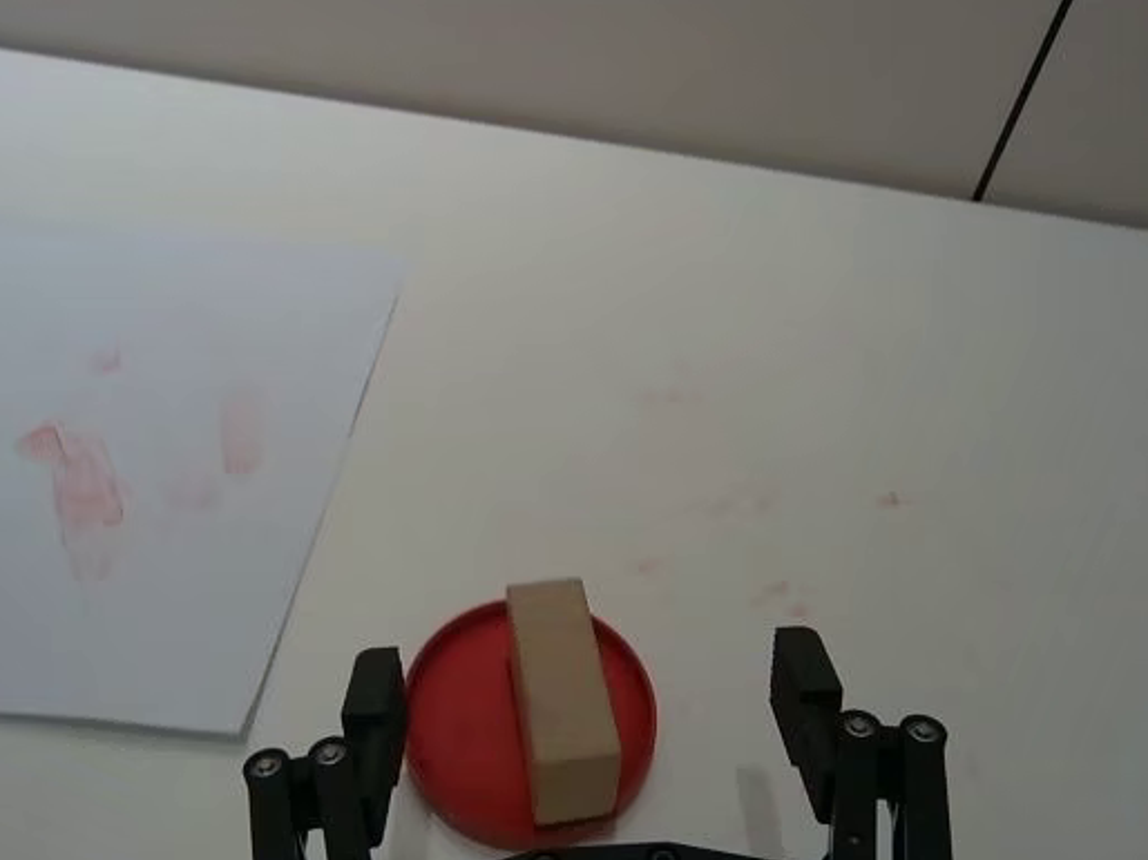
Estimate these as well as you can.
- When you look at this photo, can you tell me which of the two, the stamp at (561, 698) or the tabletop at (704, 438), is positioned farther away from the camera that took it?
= tabletop
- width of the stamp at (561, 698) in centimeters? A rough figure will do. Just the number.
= 2
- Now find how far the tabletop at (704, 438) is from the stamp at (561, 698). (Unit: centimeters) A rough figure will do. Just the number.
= 14
